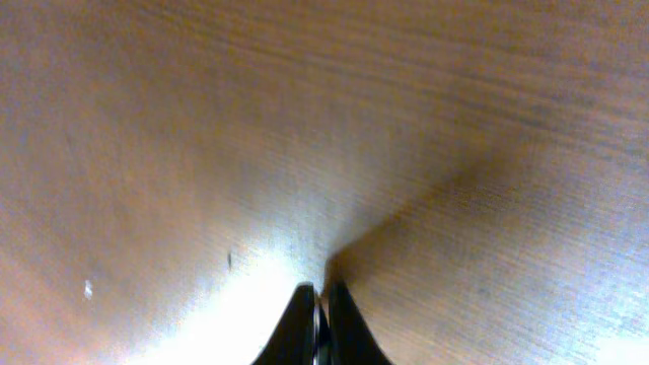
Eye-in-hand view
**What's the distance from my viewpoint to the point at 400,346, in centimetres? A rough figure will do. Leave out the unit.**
9

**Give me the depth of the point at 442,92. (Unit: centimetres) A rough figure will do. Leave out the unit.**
7

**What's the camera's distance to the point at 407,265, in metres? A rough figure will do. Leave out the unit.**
0.08

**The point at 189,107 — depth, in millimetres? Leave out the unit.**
101

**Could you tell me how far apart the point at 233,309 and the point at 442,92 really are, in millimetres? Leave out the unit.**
107

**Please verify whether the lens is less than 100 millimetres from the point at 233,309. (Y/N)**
N

